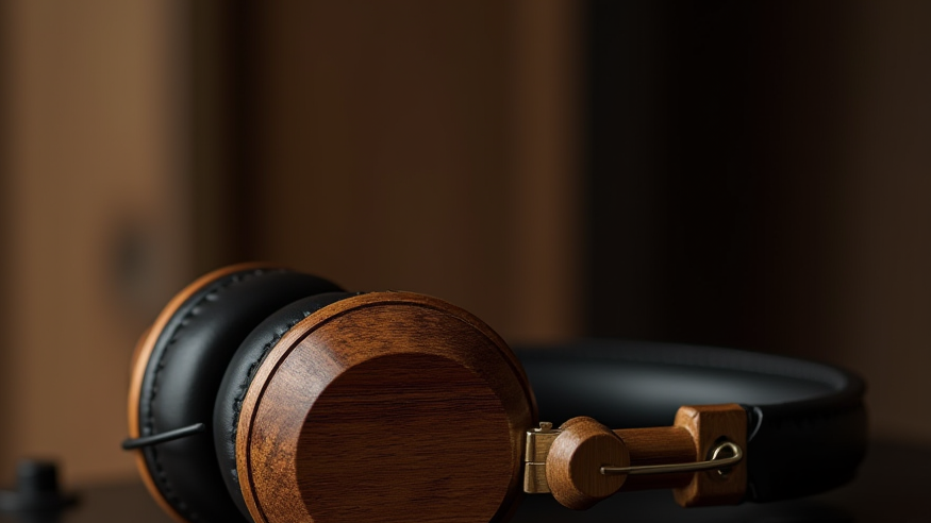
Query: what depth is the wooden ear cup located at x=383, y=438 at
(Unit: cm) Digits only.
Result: 68.4
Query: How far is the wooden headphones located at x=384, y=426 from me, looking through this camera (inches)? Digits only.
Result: 26.9
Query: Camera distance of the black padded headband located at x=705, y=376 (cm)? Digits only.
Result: 83.1
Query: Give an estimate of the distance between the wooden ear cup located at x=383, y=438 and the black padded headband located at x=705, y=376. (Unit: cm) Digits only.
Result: 17.7
